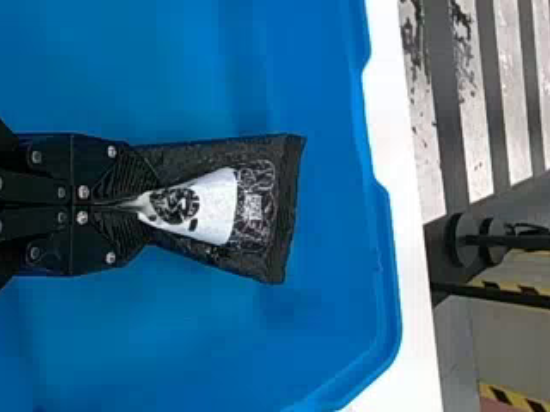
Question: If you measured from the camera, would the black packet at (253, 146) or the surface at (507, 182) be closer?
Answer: black packet at (253, 146)

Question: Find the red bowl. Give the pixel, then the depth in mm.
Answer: No red bowl in this image

